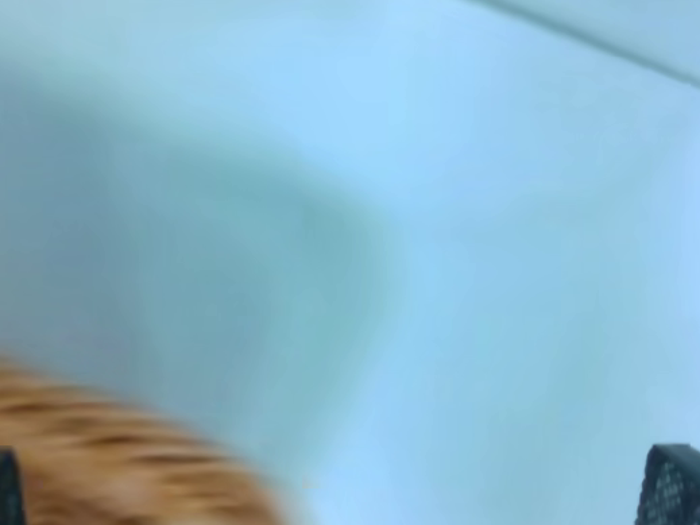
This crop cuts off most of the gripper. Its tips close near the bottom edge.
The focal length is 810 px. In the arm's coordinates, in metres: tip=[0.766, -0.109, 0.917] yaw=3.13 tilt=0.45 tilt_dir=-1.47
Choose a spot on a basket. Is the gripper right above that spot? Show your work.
Basket: at (74, 512)
Spot straight below the gripper: (338, 409)
Gap right in the picture ≈ -0.094 m
Gap up in the picture ≈ -0.033 m
Picture right, in the arm's axes = (cos(yaw), sin(yaw)) = (cos(3.13), sin(3.13)) = (-1.000, 0.012)
Picture up, in the arm's axes = (-sin(yaw), cos(yaw)) = (-0.012, -1.000)
Move = gap right × picture right + gap up × picture up = -0.094 × (-1.000, 0.012) + (-0.033) × (-0.012, -1.000) = (0.094, 0.032) m
New position = tip + move = (0.766, -0.109) + (0.094, 0.032) = (0.860, -0.077) m
Distance to move = √(0.094² + 0.032²) = 0.099 m
Lined up (within 0.02 m)? 0.099 ≥ 0.02, so no
